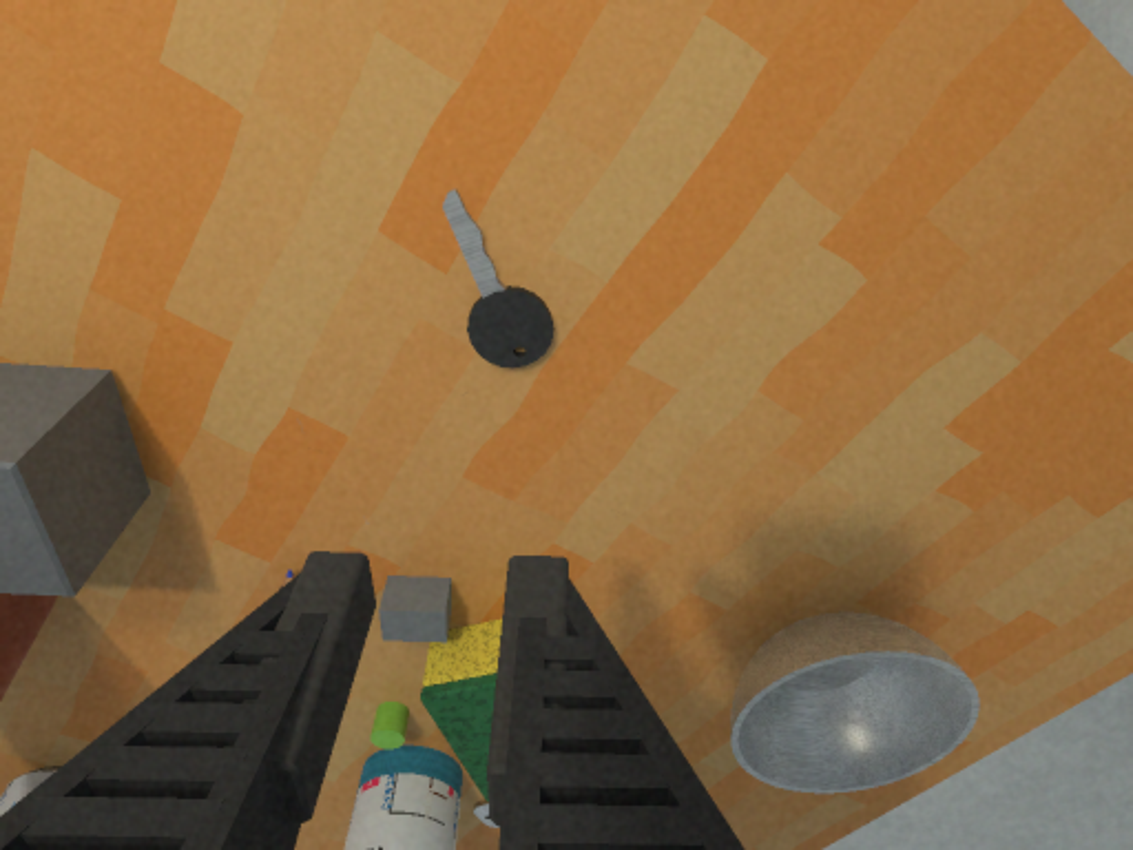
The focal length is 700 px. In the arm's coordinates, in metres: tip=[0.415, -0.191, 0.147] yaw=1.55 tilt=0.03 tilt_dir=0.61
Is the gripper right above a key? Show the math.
Key: pixel (499, 302)
Spot straight below the gripper: (501, 233)
Error right in the picture ≈ -0.002 m
Error up in the picture ≈ -0.021 m
Picture right, in the arm's axes = (cos(yaw), sin(yaw)) = (cos(1.55), sin(1.55)) = (0.021, 1.000)
Picture up, in the arm's axes = (-sin(yaw), cos(yaw)) = (-1.000, 0.021)
Move = error right × picture right + error up × picture up = -0.002 × (0.021, 1.000) + (-0.021) × (-1.000, 0.021) = (0.021, -0.002) m
Goal = tip + move = (0.415, -0.191) + (0.021, -0.002) = (0.436, -0.193) m
Distance to move = √(0.021² + (-0.002)²) = 0.021 m
Lined up (within 0.02 m)? 0.021 ≥ 0.02, so no
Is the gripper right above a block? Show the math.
Block: pixel (63, 477)
Spot straight below the gripper: (501, 233)
Error right in the picture ≈ -0.132 m
Error up in the picture ≈ -0.064 m
Picture right, in the arm's axes = (cos(yaw), sin(yaw)) = (cos(1.55), sin(1.55)) = (0.021, 1.000)
Picture up, in the arm's axes = (-sin(yaw), cos(yaw)) = (-1.000, 0.021)
Move = error right × picture right + error up × picture up = -0.132 × (0.021, 1.000) + (-0.064) × (-1.000, 0.021) = (0.061, -0.133) m
Goal = tip + move = (0.415, -0.191) + (0.061, -0.133) = (0.476, -0.324) m
Distance to move = √(0.061² + (-0.133)²) = 0.146 m
Lined up (within 0.02 m)? 0.146 ≥ 0.02, so no
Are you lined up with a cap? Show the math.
Cap: pixel (390, 724)
Spot straight below the gripper: (501, 233)
Error right in the picture ≈ -0.058 m
Error up in the picture ≈ -0.232 m
Picture right, in the arm's axes = (cos(yaw), sin(yaw)) = (cos(1.55), sin(1.55)) = (0.021, 1.000)
Picture up, in the arm's axes = (-sin(yaw), cos(yaw)) = (-1.000, 0.021)
Move = error right × picture right + error up × picture up = -0.058 × (0.021, 1.000) + (-0.232) × (-1.000, 0.021) = (0.231, -0.063) m
Goal = tip + move = (0.415, -0.191) + (0.231, -0.063) = (0.646, -0.254) m
Distance to move = √(0.231² + (-0.063)²) = 0.239 m
Lined up (within 0.02 m)? 0.239 ≥ 0.02, so no
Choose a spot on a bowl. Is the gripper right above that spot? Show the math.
Bowl: pixel (848, 705)
Spot straight below the gripper: (501, 233)
Error right in the picture ≈ 0.158 m
Error up in the picture ≈ -0.222 m
Picture right, in the arm's axes = (cos(yaw), sin(yaw)) = (cos(1.55), sin(1.55)) = (0.021, 1.000)
Picture up, in the arm's axes = (-sin(yaw), cos(yaw)) = (-1.000, 0.021)
Move = error right × picture right + error up × picture up = 0.158 × (0.021, 1.000) + (-0.222) × (-1.000, 0.021) = (0.225, 0.153) m
Goal = tip + move = (0.415, -0.191) + (0.225, 0.153) = (0.640, -0.038) m
Distance to move = √(0.225² + 0.153²) = 0.272 m
Lined up (within 0.02 m)? 0.272 ≥ 0.02, so no
